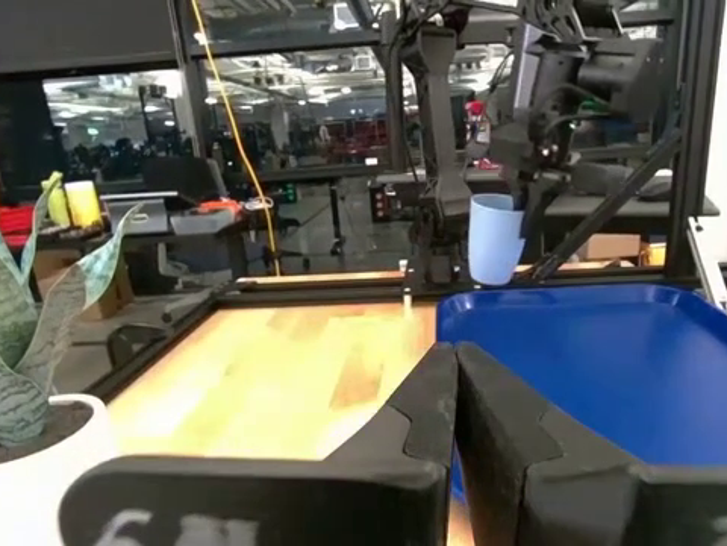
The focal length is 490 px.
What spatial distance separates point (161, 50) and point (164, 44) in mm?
38

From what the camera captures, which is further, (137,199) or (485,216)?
(137,199)

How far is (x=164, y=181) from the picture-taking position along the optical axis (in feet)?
7.492

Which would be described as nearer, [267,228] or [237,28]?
[267,228]

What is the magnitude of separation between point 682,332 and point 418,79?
0.495 metres

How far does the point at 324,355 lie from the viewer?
0.621 m

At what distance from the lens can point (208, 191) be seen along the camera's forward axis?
235.8 cm

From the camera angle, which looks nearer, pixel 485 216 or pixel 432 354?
pixel 432 354

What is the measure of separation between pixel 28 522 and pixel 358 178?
330.3cm

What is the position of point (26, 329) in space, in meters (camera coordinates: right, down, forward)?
(-0.212, 0.036, 0.327)

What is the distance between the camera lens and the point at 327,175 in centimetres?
349.4

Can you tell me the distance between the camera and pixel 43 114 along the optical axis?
10.753 feet

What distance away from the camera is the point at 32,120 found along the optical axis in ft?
10.761

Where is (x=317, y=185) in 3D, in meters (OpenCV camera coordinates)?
(-0.320, -0.618, 3.543)

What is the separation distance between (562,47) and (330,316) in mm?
476

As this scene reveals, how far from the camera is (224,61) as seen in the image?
337.1 cm

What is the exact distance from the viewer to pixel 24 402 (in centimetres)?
34.0

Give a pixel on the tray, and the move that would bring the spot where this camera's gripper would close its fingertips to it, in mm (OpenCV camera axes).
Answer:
(629, 364), offset (277, 82, 412)
